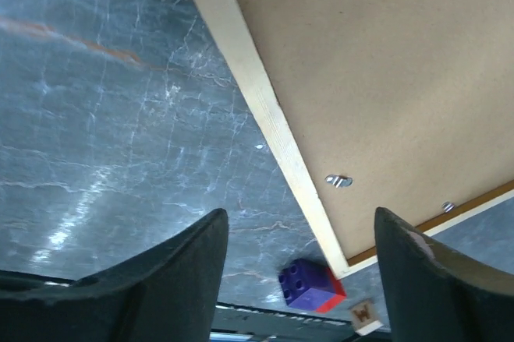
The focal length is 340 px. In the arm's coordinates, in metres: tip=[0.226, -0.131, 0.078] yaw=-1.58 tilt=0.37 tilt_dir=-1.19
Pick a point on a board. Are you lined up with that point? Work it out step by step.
Board: at (440, 92)
Spot straight below the gripper: (267, 146)
Gap right in the image ≈ 0.116 m
Gap up in the image ≈ 0.008 m
Image right, in the arm's axes = (cos(yaw), sin(yaw)) = (cos(-1.58), sin(-1.58)) = (-0.009, -1.000)
Image up, in the arm's axes = (-sin(yaw), cos(yaw)) = (1.000, -0.009)
Move = gap right × image right + gap up × image up = 0.116 × (-0.009, -1.000) + 0.008 × (1.000, -0.009) = (0.007, -0.116) m
Target = tip + move = (0.226, -0.131) + (0.007, -0.116) = (0.233, -0.247) m
Distance to move = √(0.007² + (-0.116)²) = 0.116 m
Lined up (within 0.02 m)? 0.116 ≥ 0.02, so no
